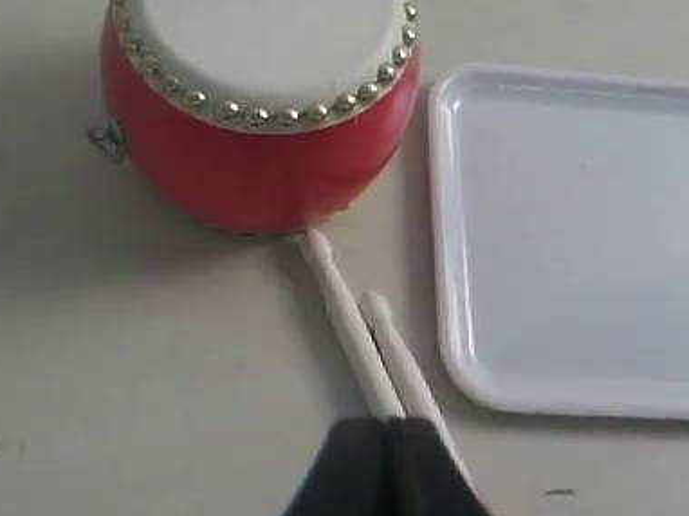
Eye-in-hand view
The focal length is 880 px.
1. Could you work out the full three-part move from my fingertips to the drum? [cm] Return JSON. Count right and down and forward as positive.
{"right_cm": -4.4, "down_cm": -2.0, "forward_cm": 24.3}
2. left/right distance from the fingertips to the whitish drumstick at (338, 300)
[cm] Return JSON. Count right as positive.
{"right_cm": -1.8}
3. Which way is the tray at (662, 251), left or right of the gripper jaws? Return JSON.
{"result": "right"}
